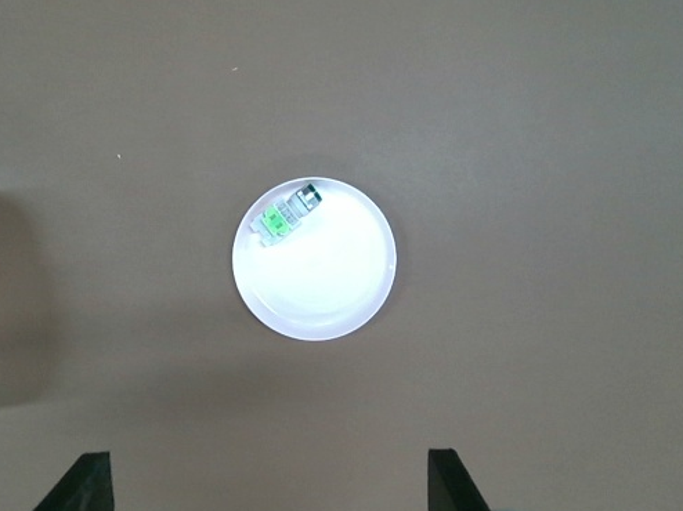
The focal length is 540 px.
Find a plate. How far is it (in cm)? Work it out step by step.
Position in the image: (317, 285)
Edge pixels: (232, 258), (396, 258)
Apparent size = 396 - 232 = 164 px
Actual size ≈ 18.5 cm
Distance = focal length · actual size / apparent size = 540 · 18.5 / 164 = 60.9 cm
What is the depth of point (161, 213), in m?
0.624
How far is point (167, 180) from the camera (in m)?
0.621
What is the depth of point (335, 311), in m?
0.621
